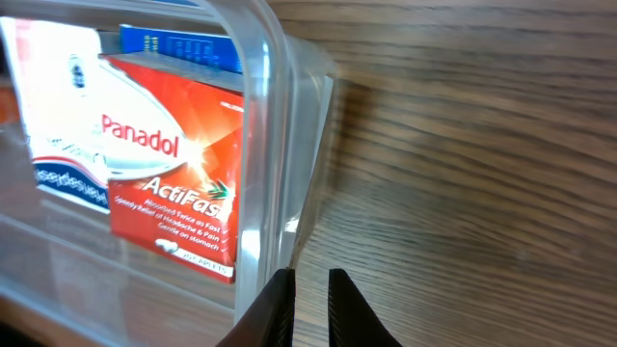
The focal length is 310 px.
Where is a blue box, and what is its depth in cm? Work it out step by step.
Pixel: (178, 43)
Opposite edges: (179, 58), (184, 32)
Size in the image = sqrt((184 - 179)^2 + (58 - 32)^2) = 26 px
True size: about 1.2 cm
Depth = focal length * true size / size in the image = 310 * 1.2 / 26 = 14.3 cm
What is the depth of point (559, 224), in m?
0.144
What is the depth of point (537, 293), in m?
0.157
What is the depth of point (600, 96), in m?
0.126
